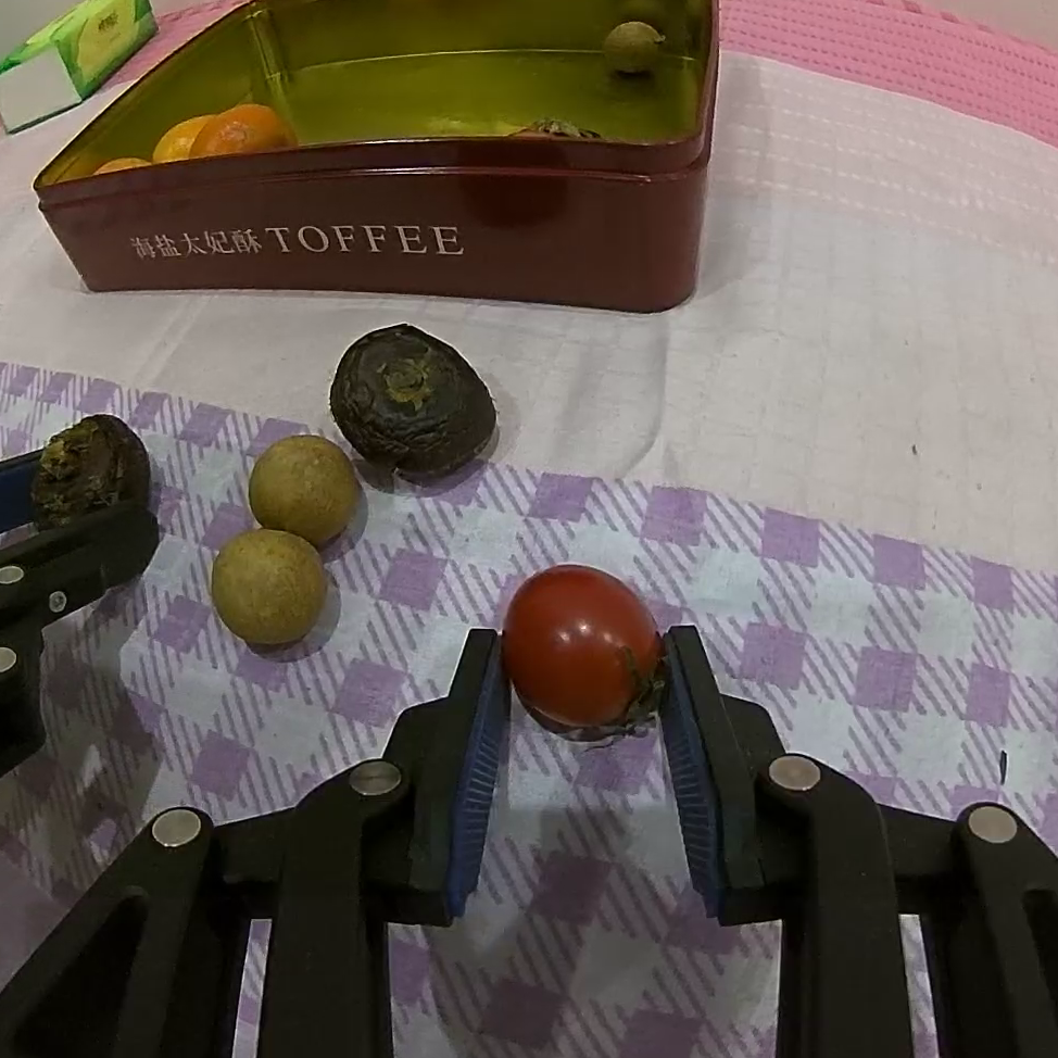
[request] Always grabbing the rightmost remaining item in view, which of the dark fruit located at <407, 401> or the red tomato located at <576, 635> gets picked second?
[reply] the dark fruit
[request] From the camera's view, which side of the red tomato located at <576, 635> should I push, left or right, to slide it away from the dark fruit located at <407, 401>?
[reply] left
